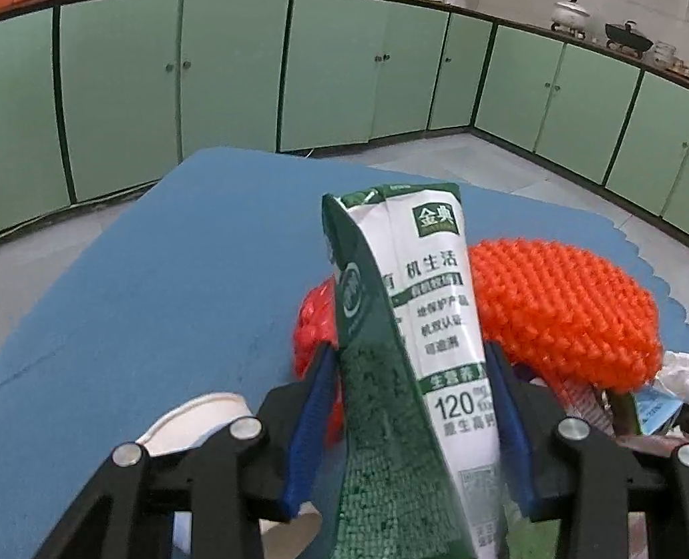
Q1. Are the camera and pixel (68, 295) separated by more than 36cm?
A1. No

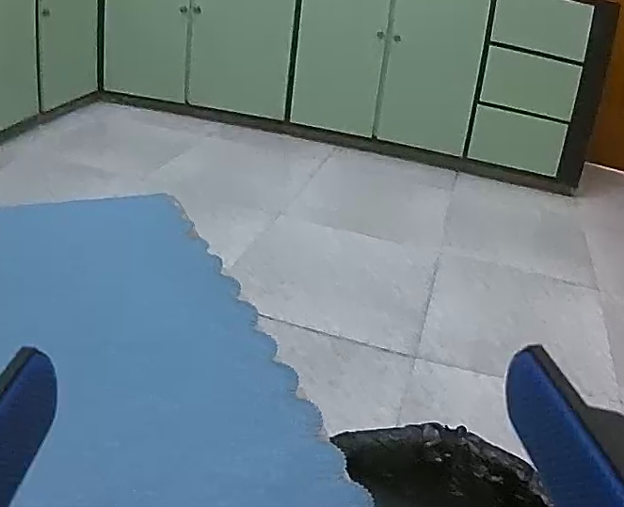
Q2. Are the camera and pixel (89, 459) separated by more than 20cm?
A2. Yes

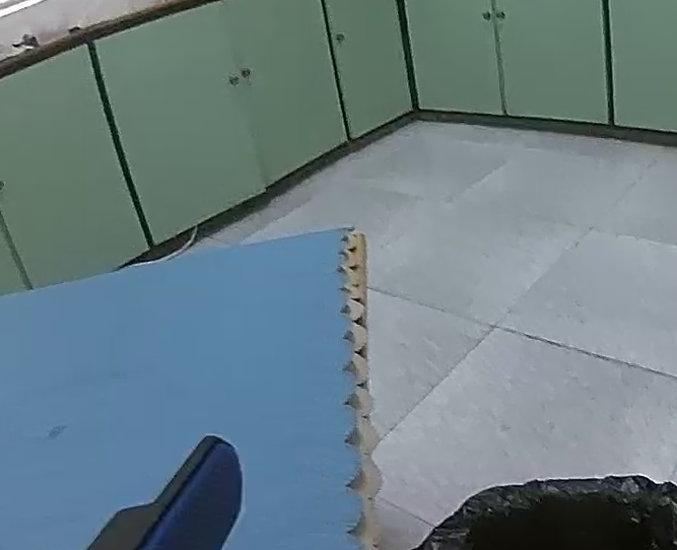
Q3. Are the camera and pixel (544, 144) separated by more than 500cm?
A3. No

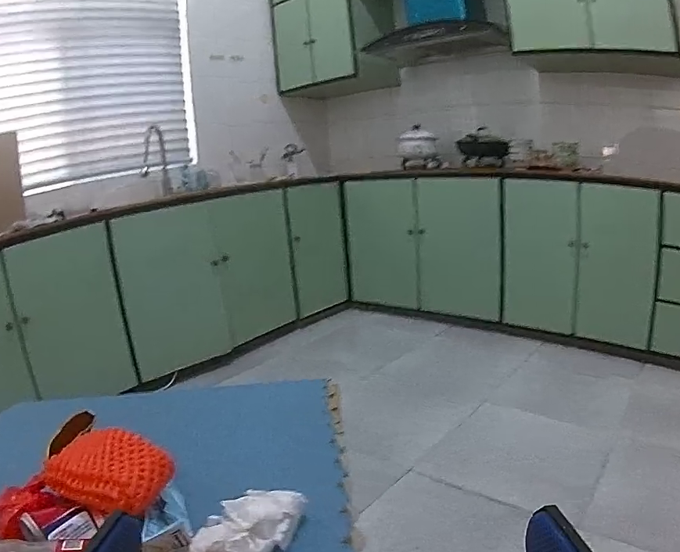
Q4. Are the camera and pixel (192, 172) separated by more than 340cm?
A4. No

